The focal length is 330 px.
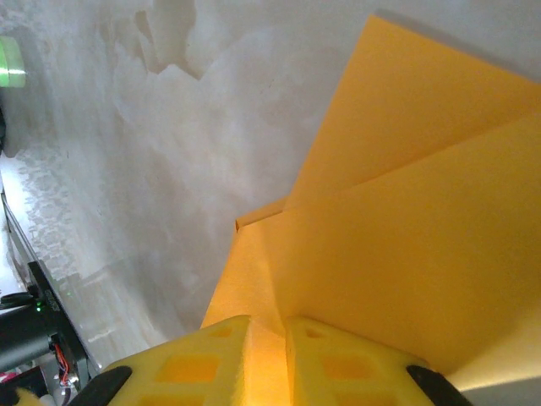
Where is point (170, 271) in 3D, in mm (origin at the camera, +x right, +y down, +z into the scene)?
(-44, 29, 146)

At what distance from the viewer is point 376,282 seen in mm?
70

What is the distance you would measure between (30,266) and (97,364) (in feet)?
0.747

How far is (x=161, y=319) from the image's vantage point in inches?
6.52

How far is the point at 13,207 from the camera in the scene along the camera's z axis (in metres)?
0.498

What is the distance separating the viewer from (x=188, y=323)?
145mm

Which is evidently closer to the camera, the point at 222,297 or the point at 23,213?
the point at 222,297

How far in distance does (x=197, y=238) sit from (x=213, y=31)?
69mm

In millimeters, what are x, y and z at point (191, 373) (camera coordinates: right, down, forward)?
(-17, 36, 71)

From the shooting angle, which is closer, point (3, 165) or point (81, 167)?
point (81, 167)

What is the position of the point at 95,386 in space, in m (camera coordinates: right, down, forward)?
(-0.031, 0.032, 0.058)

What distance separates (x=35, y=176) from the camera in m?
0.327

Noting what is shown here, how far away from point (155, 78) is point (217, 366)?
0.332 feet

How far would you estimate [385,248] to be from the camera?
67 mm

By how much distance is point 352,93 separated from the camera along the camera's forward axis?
66 mm

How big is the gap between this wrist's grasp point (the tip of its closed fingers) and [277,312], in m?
0.006

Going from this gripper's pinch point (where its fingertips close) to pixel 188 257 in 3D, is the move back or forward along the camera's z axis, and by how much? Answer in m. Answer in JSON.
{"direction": "forward", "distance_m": 0.038}

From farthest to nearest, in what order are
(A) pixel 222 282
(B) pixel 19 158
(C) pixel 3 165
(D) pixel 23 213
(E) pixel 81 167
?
(C) pixel 3 165 > (D) pixel 23 213 > (B) pixel 19 158 > (E) pixel 81 167 > (A) pixel 222 282

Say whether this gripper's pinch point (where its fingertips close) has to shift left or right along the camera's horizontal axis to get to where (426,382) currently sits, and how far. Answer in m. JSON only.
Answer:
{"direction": "right", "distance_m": 0.027}

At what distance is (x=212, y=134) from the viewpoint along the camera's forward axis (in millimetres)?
103

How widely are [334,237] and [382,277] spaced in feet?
0.044

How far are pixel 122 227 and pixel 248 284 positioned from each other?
0.108 metres

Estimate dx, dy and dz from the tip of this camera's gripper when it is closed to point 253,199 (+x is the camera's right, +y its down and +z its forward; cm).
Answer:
(-0.6, -3.7, 0.2)

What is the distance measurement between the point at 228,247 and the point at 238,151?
0.033 m

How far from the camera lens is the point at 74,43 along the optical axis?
17.2cm

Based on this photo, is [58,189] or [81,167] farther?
[58,189]

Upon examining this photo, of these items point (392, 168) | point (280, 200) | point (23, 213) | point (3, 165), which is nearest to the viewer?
point (392, 168)
